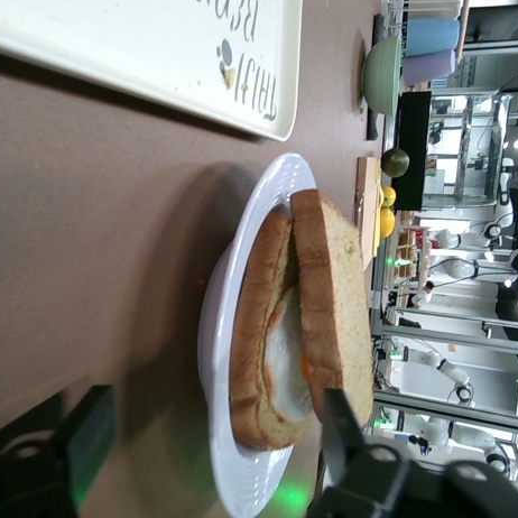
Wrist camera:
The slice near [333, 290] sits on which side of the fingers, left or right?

right

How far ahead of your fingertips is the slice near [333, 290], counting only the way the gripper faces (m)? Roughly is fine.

0.08 m

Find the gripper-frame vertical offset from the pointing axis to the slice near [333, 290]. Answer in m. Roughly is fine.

up: 0.03 m

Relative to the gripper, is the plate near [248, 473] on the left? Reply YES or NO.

NO

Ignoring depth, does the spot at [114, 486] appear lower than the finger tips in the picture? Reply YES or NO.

YES

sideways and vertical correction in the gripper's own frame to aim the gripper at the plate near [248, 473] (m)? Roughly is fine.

right: 0.01 m, down: 0.07 m

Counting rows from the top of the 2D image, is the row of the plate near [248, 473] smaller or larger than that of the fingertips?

larger

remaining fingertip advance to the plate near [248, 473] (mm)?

75 mm

